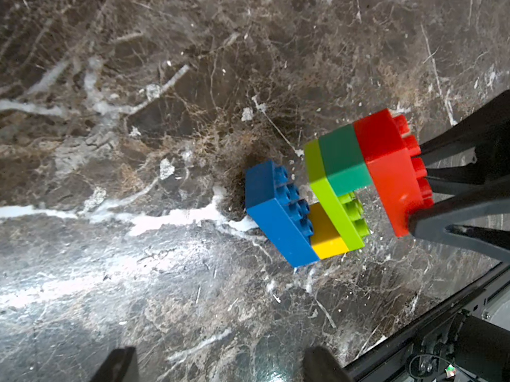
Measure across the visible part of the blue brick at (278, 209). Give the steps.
Actual span ~ 7.2 cm
Edges: (252, 167), (311, 262)
Span in pixels = sqrt((311 - 252)**2 + (262 - 167)**2) = 112 px
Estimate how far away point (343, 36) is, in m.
0.260
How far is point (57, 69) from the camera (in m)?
0.152
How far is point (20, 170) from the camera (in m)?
0.148
